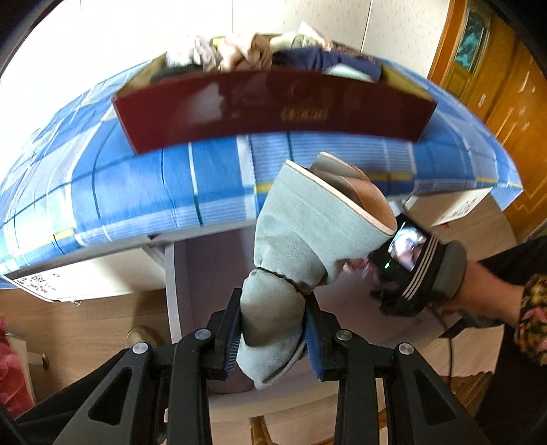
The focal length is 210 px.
- Between the dark red box seen at (273, 106) and the grey bundled cloth seen at (307, 239), how far is it?
- Approx. 9.7 cm
- Work out how far the blue checked cloth seen at (136, 191) is from the camera's viewpoint.
- Approx. 13.6 cm
- Find the depth of the grey bundled cloth seen at (307, 239).
- Approx. 8.7 cm
- The dark red box seen at (273, 106) is how far from the camera?
- Approx. 12.2 cm
- Pixel (197, 337) and pixel (188, 96): which is further from the camera?
- Pixel (188, 96)
- What distance separates the blue checked cloth seen at (136, 191) from pixel (258, 179)?
- Approx. 9.6 cm
